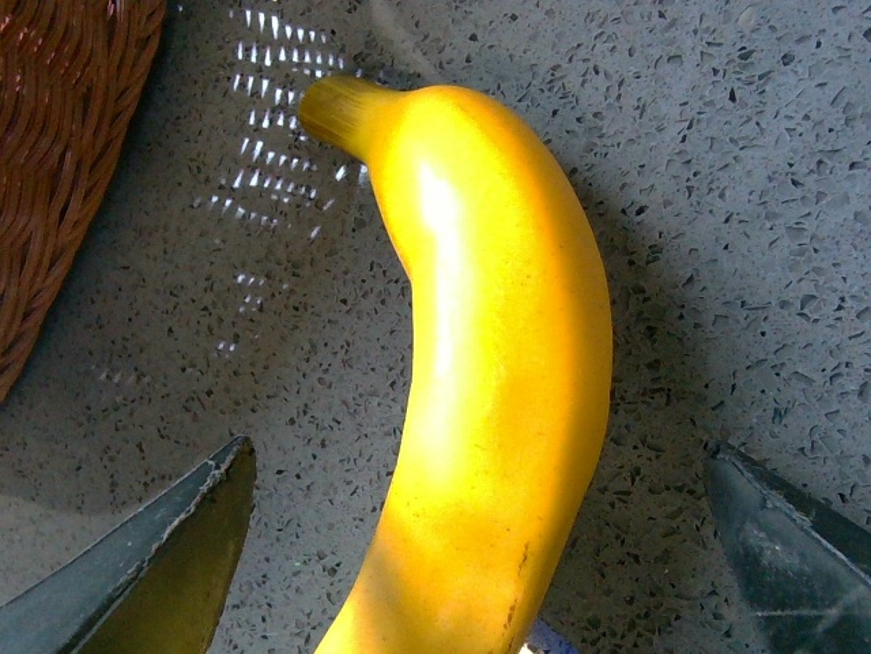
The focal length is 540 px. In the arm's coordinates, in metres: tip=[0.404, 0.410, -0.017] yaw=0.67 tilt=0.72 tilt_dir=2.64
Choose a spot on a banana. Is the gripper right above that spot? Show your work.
Banana: at (485, 221)
Where the gripper would land: (478, 455)
Gap right in the picture ≈ 0.004 m
Gap up in the picture ≈ 0.040 m
Picture right, in the arm's axes = (cos(yaw), sin(yaw)) = (cos(0.67), sin(0.67)) = (0.784, 0.621)
Picture up, in the arm's axes = (-sin(yaw), cos(yaw)) = (-0.621, 0.784)
Move = gap right × picture right + gap up × picture up = 0.004 × (0.784, 0.621) + 0.040 × (-0.621, 0.784) = (-0.022, 0.034) m
New position = tip + move = (0.404, 0.410) + (-0.022, 0.034) = (0.382, 0.444) m
Length of the move = √((-0.022)² + 0.034²) = 0.040 m
Lined up (within 0.02 m)? 0.040 ≥ 0.02, so no
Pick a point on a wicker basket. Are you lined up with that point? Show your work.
Wicker basket: at (76, 57)
Where the gripper would land: (478, 455)
Gap right in the picture ≈ -0.103 m
Gap up in the picture ≈ 0.094 m
Picture right, in the arm's axes = (cos(yaw), sin(yaw)) = (cos(0.67), sin(0.67)) = (0.784, 0.621)
Picture up, in the arm's axes = (-sin(yaw), cos(yaw)) = (-0.621, 0.784)
Move = gap right × picture right + gap up × picture up = -0.103 × (0.784, 0.621) + 0.094 × (-0.621, 0.784) = (-0.139, 0.010) m
New position = tip + move = (0.404, 0.410) + (-0.139, 0.010) = (0.265, 0.420) m
Length of the move = √((-0.139)² + 0.010²) = 0.139 m
Lined up (within 0.02 m)? 0.139 ≥ 0.02, so no
